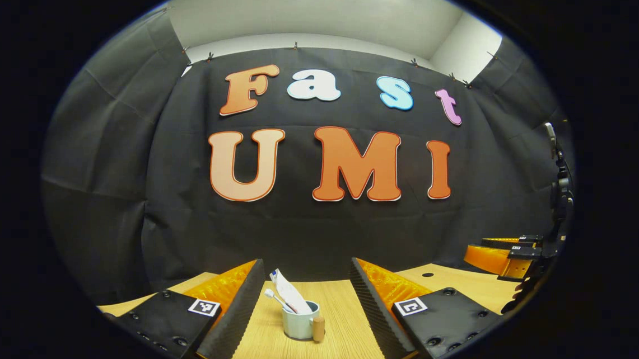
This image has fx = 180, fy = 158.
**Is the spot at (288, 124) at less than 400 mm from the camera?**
Nope.

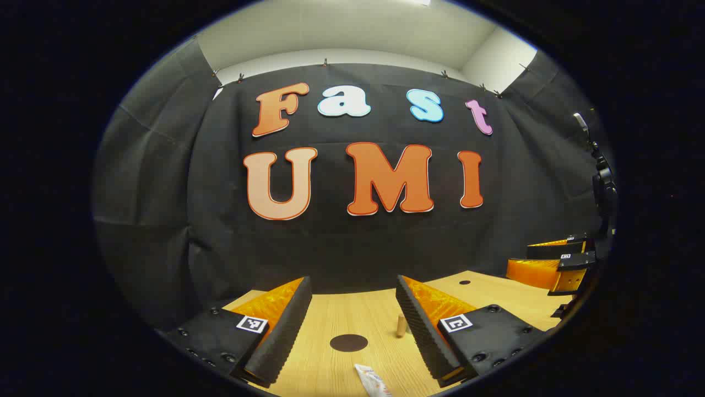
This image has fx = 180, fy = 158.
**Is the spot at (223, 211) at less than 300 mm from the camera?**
Nope.

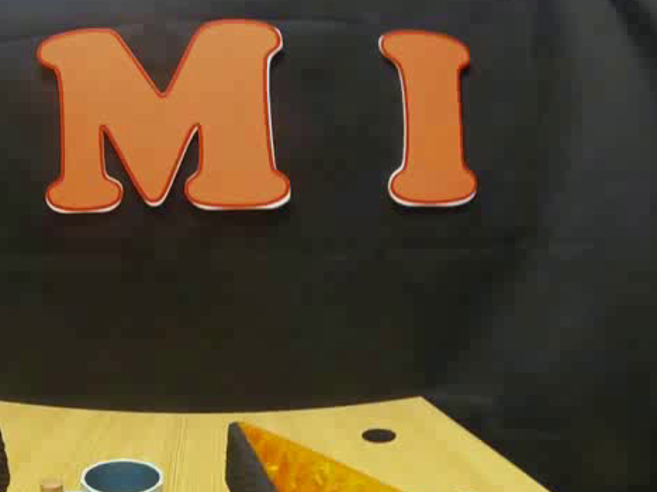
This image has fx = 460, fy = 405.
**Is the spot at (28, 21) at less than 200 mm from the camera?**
Nope.

